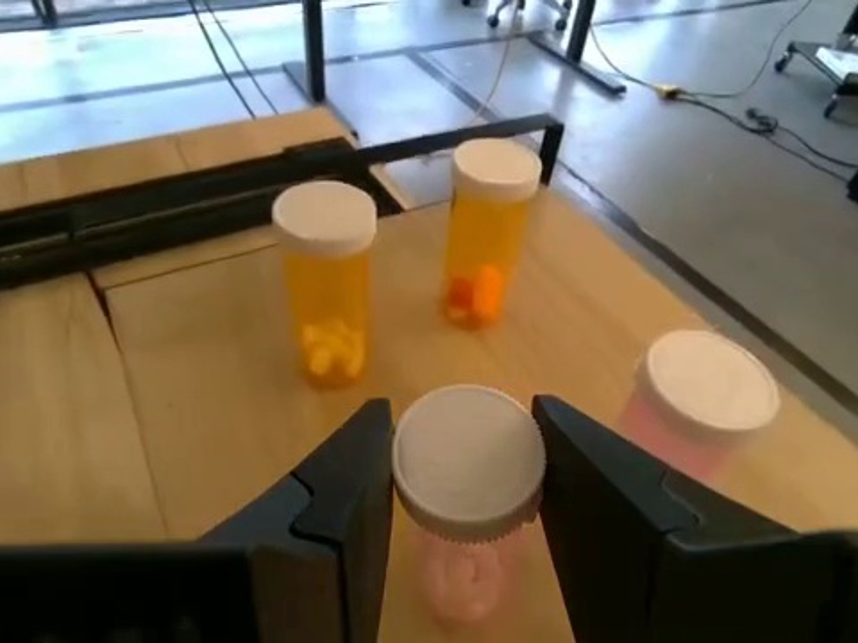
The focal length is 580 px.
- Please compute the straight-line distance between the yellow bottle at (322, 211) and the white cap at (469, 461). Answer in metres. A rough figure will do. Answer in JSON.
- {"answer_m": 0.08}
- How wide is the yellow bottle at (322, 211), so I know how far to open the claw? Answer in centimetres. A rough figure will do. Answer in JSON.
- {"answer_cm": 2}
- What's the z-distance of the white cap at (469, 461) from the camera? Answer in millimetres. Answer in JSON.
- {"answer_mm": 93}
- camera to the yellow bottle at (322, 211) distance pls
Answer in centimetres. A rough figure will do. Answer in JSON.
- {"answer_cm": 15}
